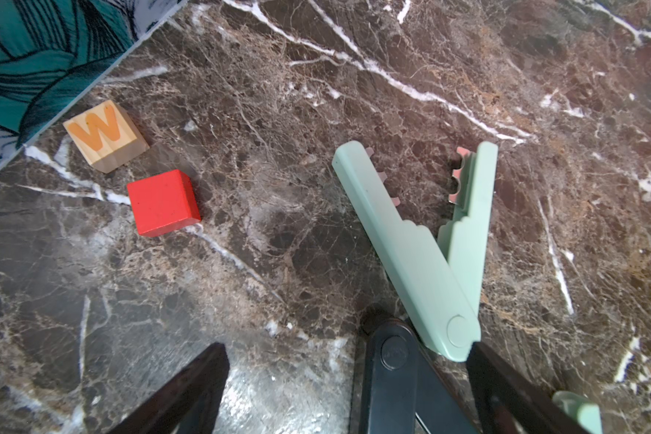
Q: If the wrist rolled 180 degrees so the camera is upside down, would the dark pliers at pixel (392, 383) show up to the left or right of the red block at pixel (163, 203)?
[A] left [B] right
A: [A]
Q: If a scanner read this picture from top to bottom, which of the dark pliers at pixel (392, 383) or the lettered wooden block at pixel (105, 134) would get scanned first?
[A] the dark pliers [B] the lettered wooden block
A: [B]
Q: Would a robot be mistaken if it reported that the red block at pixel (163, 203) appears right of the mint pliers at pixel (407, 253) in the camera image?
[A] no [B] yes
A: [B]
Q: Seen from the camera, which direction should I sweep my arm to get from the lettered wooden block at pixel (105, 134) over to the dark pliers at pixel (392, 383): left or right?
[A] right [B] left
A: [A]
